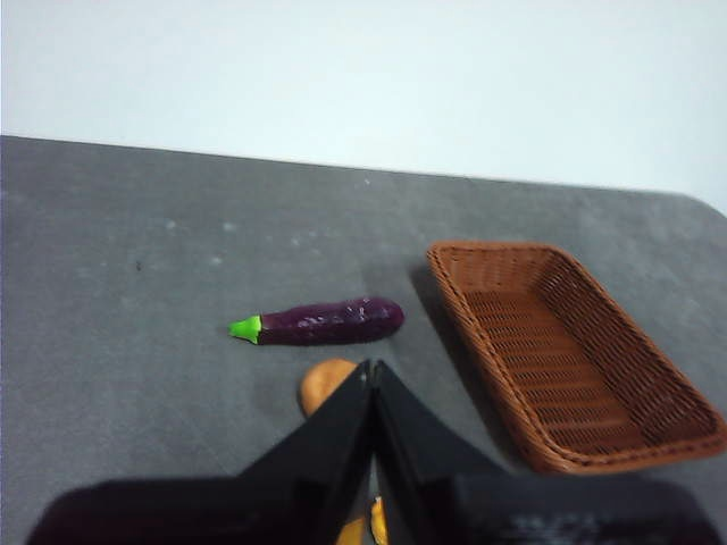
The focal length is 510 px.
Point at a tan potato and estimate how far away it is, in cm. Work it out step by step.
Pixel: (324, 377)
Endpoints: (301, 401), (341, 359)
Size in pixels = √((341 - 301)² + (401 - 359)²) = 58 px
Actual size ≈ 4.6 cm
Distance = focal length × actual size / size in pixels = 510 × 4.6 / 58 = 40.4 cm
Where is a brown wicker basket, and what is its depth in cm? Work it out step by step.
Pixel: (592, 400)
Endpoints: (443, 241), (649, 465)
Size in pixels = √((649 - 443)² + (465 - 241)²) = 304 px
Actual size ≈ 29.7 cm
Distance = focal length × actual size / size in pixels = 510 × 29.7 / 304 = 49.8 cm
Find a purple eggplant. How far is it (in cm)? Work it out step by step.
Pixel: (369, 318)
Endpoints: (231, 334), (404, 315)
Size in pixels = √((404 - 231)² + (334 - 315)²) = 174 px
Actual size ≈ 16.9 cm
Distance = focal length × actual size / size in pixels = 510 × 16.9 / 174 = 49.5 cm
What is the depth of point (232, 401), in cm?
43.0
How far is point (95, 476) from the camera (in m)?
0.356
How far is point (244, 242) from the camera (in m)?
0.613
